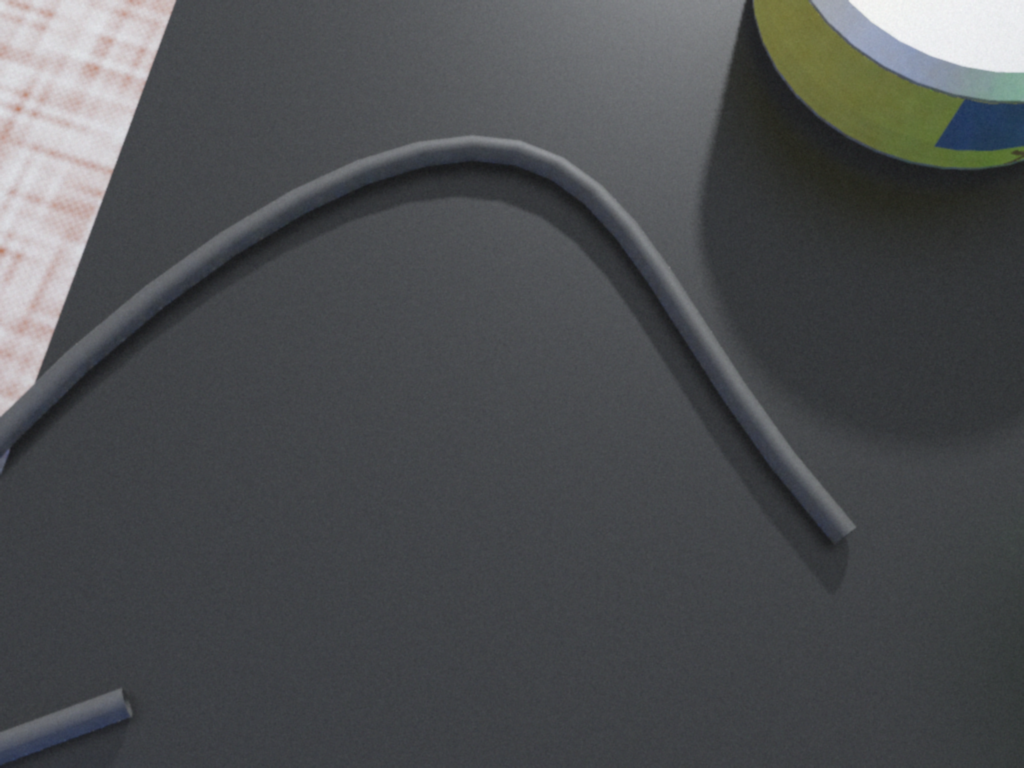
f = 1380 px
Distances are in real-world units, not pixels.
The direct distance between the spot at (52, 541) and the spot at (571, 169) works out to 12.9 cm.
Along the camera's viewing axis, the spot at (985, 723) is 26.0 cm out.
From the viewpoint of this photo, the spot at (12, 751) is 24.4 cm away.
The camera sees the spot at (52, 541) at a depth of 26.3 cm.
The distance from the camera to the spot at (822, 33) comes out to 28.2 cm.
